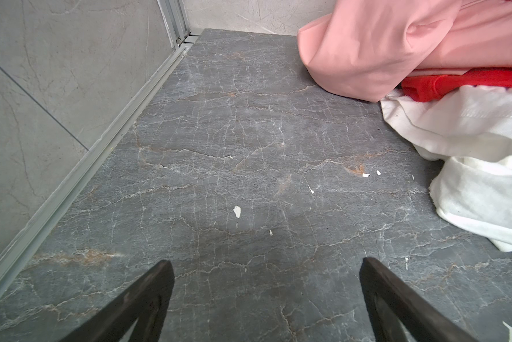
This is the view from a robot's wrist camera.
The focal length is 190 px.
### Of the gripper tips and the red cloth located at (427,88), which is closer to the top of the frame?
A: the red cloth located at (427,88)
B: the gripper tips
A

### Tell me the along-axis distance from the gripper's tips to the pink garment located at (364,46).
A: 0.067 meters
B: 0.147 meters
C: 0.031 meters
B

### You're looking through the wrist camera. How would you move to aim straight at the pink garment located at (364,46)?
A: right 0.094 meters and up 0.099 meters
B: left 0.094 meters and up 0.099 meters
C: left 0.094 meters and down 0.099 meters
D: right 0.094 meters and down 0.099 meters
A

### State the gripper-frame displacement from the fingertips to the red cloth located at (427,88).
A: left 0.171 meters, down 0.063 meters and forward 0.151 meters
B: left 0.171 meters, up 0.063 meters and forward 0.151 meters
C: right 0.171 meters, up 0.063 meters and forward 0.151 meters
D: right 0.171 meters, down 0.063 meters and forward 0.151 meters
C

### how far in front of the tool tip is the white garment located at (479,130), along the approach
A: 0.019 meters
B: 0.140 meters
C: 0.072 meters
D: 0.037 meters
C

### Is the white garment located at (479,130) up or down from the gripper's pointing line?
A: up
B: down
A

